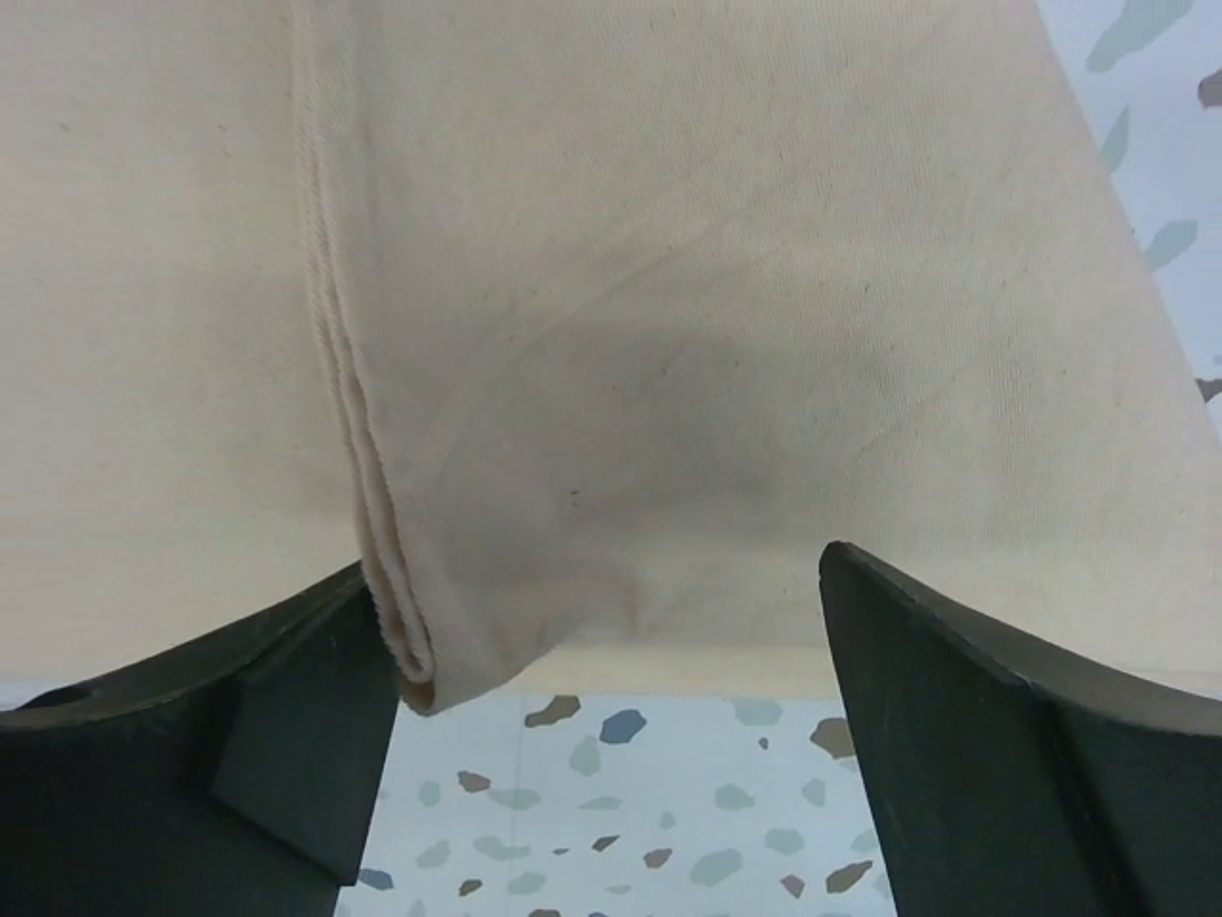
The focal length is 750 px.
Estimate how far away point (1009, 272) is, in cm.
17.0
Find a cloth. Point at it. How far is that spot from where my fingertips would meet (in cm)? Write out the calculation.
Where the fingertips would meet: at (619, 561), depth ≈ 14.9 cm
Cloth: at (701, 291), depth ≈ 16.2 cm
Ahead = object depth − fingertip depth = 16.2 − 14.9 = 1.3 cm
Right of the fingertips ≈ 1.8 cm
Down from the fingertips ≈ -5.6 cm
Straight-line distance = √(ahead² + right² + down²) = √(1.3² + 1.8² + (-5.6)²) = 6.0 cm
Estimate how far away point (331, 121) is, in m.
0.137
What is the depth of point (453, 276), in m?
0.154
